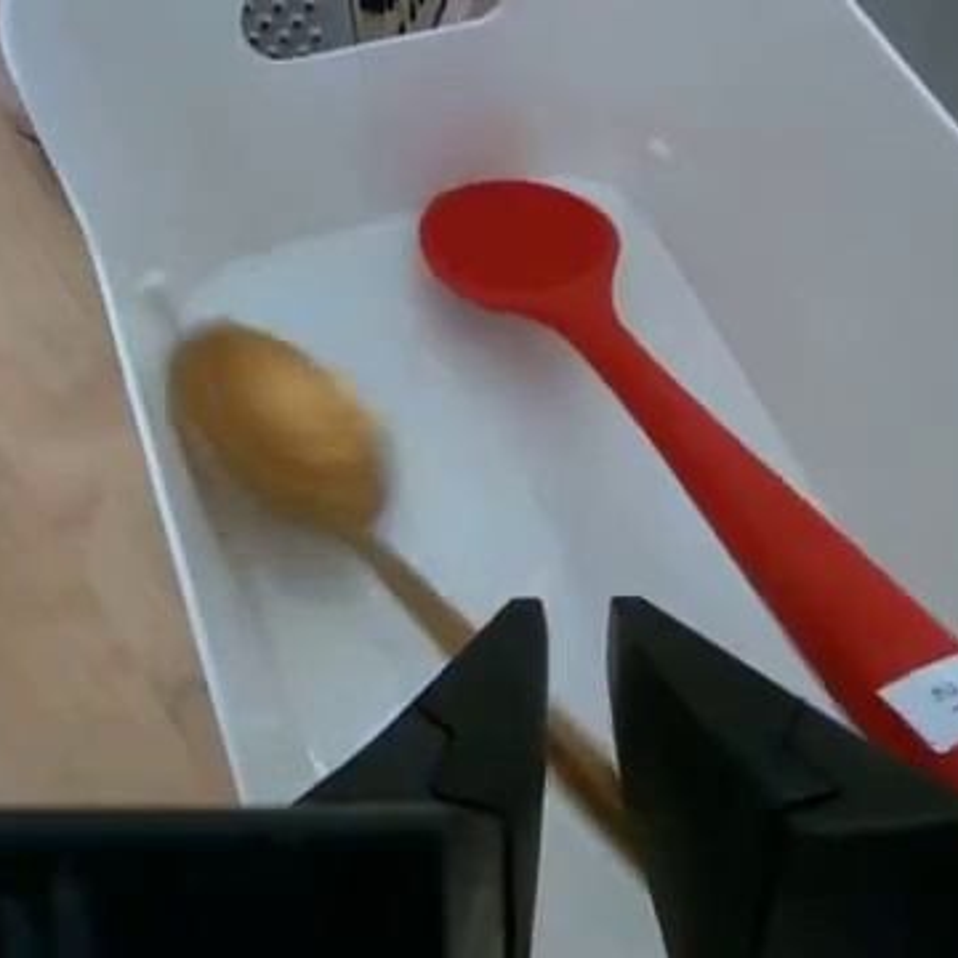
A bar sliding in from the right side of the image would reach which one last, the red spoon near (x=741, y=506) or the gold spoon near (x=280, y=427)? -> the gold spoon
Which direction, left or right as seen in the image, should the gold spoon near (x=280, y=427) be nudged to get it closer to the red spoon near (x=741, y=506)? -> right
